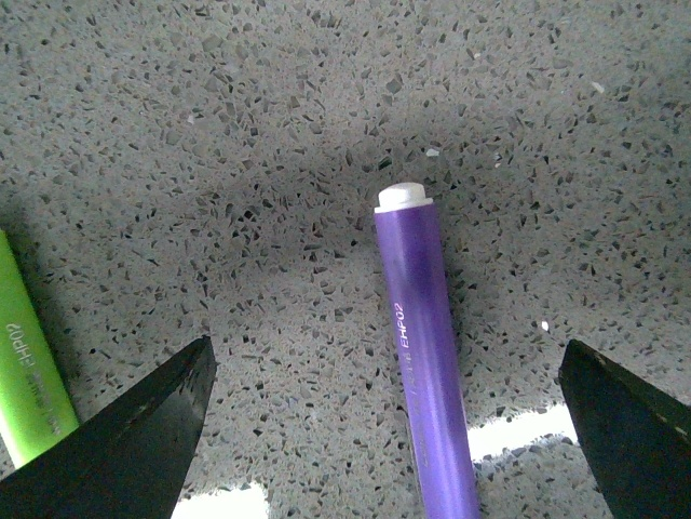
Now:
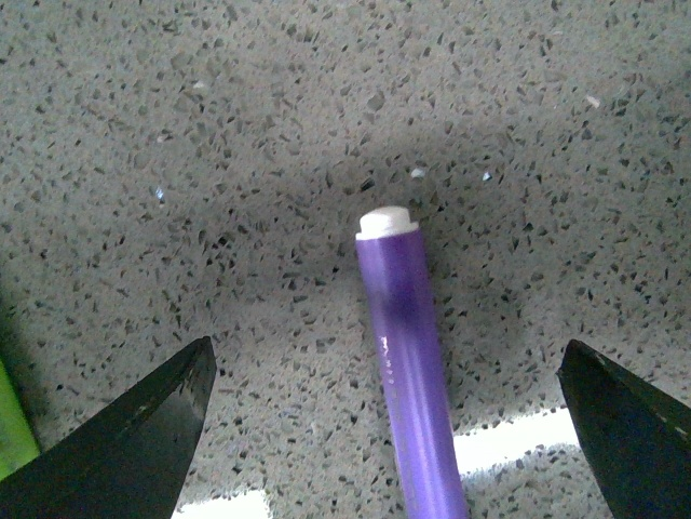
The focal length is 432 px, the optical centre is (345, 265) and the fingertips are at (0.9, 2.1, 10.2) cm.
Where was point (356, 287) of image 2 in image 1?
[373, 259]
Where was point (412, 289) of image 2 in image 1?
[428, 260]
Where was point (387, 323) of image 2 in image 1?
[402, 294]
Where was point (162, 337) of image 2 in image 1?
[189, 305]
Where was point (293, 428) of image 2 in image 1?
[311, 393]
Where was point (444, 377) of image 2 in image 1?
[454, 346]
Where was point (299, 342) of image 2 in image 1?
[318, 311]
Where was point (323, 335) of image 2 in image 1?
[341, 305]
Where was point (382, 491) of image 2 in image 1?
[394, 453]
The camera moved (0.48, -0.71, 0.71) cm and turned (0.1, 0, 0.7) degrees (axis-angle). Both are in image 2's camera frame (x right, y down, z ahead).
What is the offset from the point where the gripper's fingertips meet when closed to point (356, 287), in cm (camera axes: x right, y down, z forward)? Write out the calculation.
In image 1: (373, 259)
Lens distortion: small
Corrected for the turn = (373, 259) rotated by (-0.1, 0, -0.7) degrees = (373, 259)
Disparity in y = 259 - 287 = -28 px
Pixels from centre = 259 - 265 = -6 px
Depth = (focal length * move down - pixels from centre * move ahead) / disparity = (432 * (-0.71) - (-6) * 0.71) / (-28) = (-306.72 - (-4.26)) / (-28) = -302.46 / (-28) = 10.8 cm
Right of the camera = (x - centre x) * depth / focal length = (356 - 345) * 10.8 / 432 = 0.3 cm
Down from the camera = (y - centre y) * depth / focal length = (287 - 265) * 10.8 / 432 = 0.6 cm
From the fingertips = (right, down, depth) - fingertips = (0.3, 0.6, 10.8) - (0.9, 2.1, 10.2) = (-0.6, -1.5, 0.6) cm
Between the fingers? maybe
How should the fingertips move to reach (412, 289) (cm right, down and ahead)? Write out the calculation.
In image 1: (428, 260)
Lens distortion: small
Corrected for the turn = (428, 260) rotated by (-0.1, 0, -0.7) degrees = (428, 260)
Disparity in y = 260 - 289 = -29 px
Pixels from centre = 260 - 265 = -5 px
Depth = (focal length * move down - pixels from centre * move ahead) / disparity = (432 * (-0.71) - (-5) * 0.71) / (-29) = (-306.72 - (-3.55)) / (-29) = -303.17 / (-29) = 10.5 cm
Right of the camera = (x - centre x) * depth / focal length = (412 - 345) * 10.5 / 432 = 1.6 cm
Down from the camera = (y - centre y) * depth / focal length = (289 - 265) * 10.5 / 432 = 0.6 cm
From the fingertips = (right, down, depth) - fingertips = (1.6, 0.6, 10.5) - (0.9, 2.1, 10.2) = (0.7, -1.5, 0.3) cm
Between the fingers? maybe
